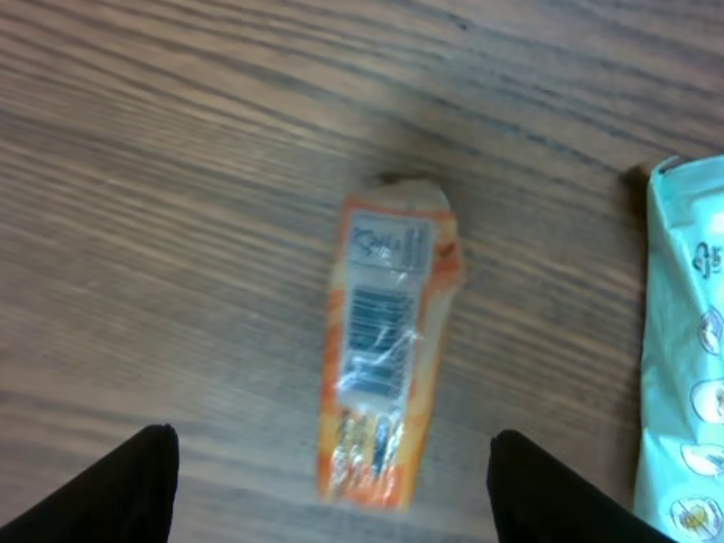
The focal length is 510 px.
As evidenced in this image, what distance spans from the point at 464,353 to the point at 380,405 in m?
0.059

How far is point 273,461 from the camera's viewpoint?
0.598 ft

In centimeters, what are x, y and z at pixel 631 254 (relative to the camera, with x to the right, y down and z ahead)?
(7.9, -0.5, 15.2)

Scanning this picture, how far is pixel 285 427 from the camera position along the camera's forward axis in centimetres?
17.8

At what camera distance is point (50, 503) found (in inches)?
2.46

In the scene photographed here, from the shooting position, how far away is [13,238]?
17.5cm

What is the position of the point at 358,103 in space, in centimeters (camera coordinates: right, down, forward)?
(-0.1, -5.0, 15.1)

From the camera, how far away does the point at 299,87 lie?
15.2 cm

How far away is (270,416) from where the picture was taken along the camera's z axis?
0.584ft

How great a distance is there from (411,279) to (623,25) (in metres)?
0.097

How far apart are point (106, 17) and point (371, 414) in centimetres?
14.5

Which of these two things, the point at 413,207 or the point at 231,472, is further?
the point at 231,472

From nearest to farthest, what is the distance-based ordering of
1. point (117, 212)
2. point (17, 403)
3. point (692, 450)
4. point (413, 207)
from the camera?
point (413, 207), point (692, 450), point (117, 212), point (17, 403)

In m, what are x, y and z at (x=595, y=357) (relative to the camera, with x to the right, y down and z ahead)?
(0.072, 0.027, 0.160)

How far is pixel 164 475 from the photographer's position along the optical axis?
0.088m

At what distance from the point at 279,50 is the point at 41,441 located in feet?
0.571

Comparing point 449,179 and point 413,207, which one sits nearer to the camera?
point 413,207

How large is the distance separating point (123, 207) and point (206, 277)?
37 millimetres

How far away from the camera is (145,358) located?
7.04 inches

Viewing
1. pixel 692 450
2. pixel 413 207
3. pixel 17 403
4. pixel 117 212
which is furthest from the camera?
pixel 17 403

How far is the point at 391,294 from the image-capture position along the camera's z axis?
0.107m

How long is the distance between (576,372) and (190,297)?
0.129 m

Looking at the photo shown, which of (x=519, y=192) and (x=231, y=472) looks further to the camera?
(x=231, y=472)
